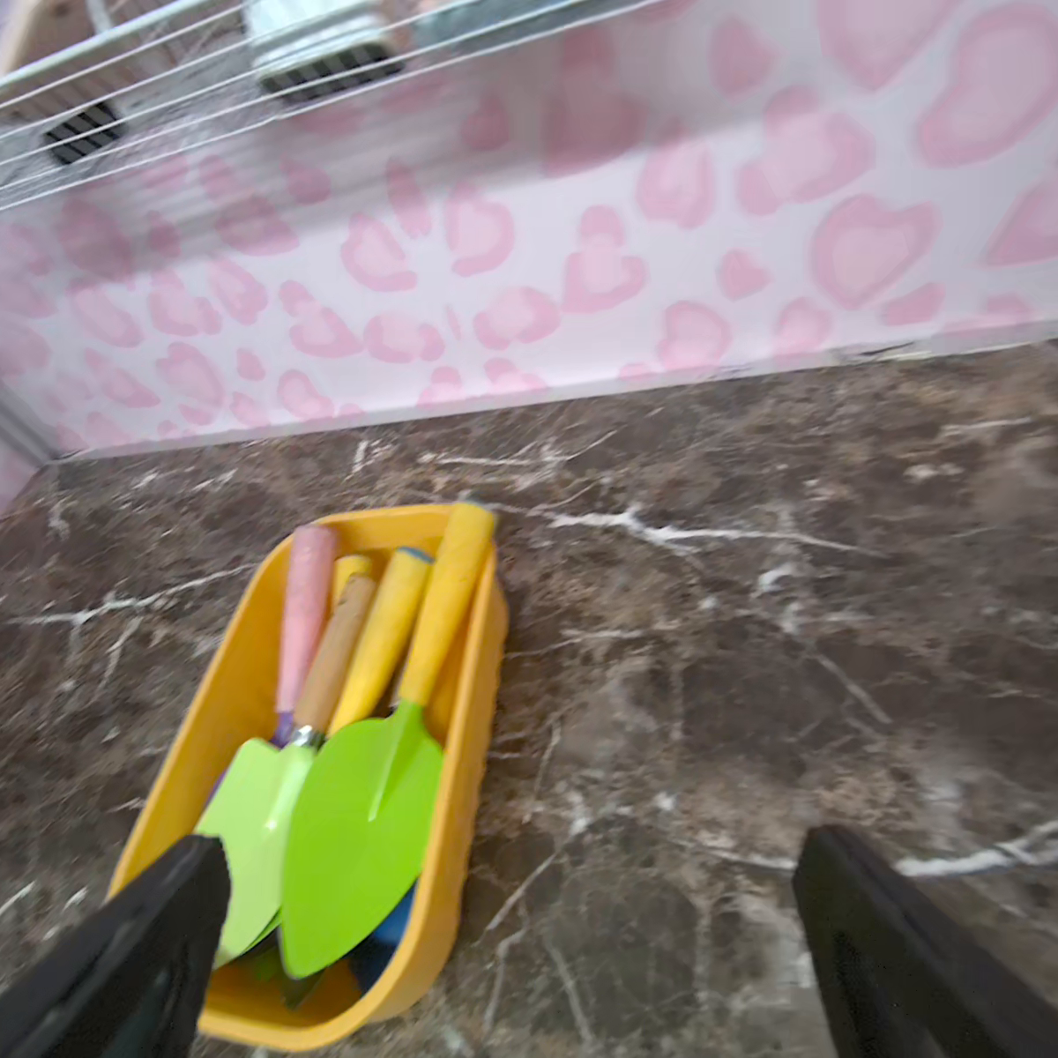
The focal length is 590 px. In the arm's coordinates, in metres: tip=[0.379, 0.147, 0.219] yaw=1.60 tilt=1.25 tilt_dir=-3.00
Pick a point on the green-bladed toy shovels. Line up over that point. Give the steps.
Green-bladed toy shovels: pixel (258, 805)
Going straight down, the gripper lands at: (666, 1032)
Gap right in the image ≈ -0.188 m
Gap up in the image ≈ 0.088 m
Image right, in the arm's axes = (cos(yaw), sin(yaw)) = (cos(1.60), sin(1.60)) = (-0.029, 1.000)
Image up, in the arm's axes = (-sin(yaw), cos(yaw)) = (-1.000, -0.029)
Move = gap right × image right + gap up × image up = -0.188 × (-0.029, 1.000) + 0.088 × (-1.000, -0.029) = (-0.083, -0.191) m
Target = tip + move = (0.379, 0.147) + (-0.083, -0.191) = (0.296, -0.044) m
Distance to move = √((-0.083)² + (-0.191)²) = 0.208 m
Lined up to begin with (within 0.02 m)? 0.208 ≥ 0.02, so no
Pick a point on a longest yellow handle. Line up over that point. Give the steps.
Longest yellow handle: pixel (451, 586)
Going straight down, the gripper lands at: (666, 1032)
Gap right in the image ≈ -0.071 m
Gap up in the image ≈ 0.168 m
Image right, in the arm's axes = (cos(yaw), sin(yaw)) = (cos(1.60), sin(1.60)) = (-0.029, 1.000)
Image up, in the arm's axes = (-sin(yaw), cos(yaw)) = (-1.000, -0.029)
Move = gap right × image right + gap up × image up = -0.071 × (-0.029, 1.000) + 0.168 × (-1.000, -0.029) = (-0.166, -0.076) m
Target = tip + move = (0.379, 0.147) + (-0.166, -0.076) = (0.213, 0.071) m
Distance to move = √((-0.166)² + (-0.076)²) = 0.183 m
Lined up to begin with (within 0.02 m)? 0.183 ≥ 0.02, so no
